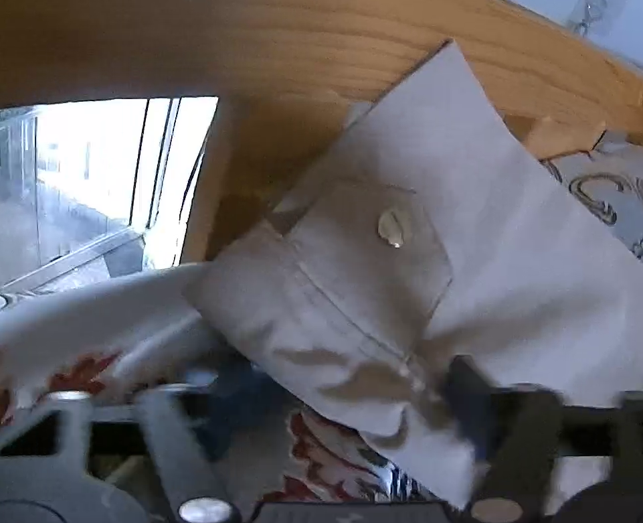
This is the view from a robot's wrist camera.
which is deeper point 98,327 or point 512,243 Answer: Point 512,243.
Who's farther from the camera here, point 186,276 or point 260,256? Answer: Point 186,276.
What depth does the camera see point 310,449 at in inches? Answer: 5.5 in.
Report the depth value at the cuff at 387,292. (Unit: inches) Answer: 6.8 in.
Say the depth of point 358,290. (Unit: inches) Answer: 6.6 in.
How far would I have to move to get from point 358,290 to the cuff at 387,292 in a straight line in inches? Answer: 0.4 in.
